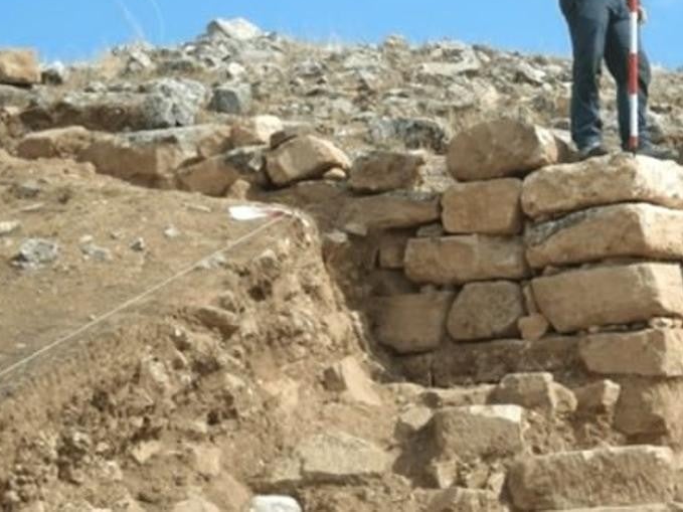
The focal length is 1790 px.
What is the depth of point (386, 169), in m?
8.648
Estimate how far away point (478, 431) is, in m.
7.121
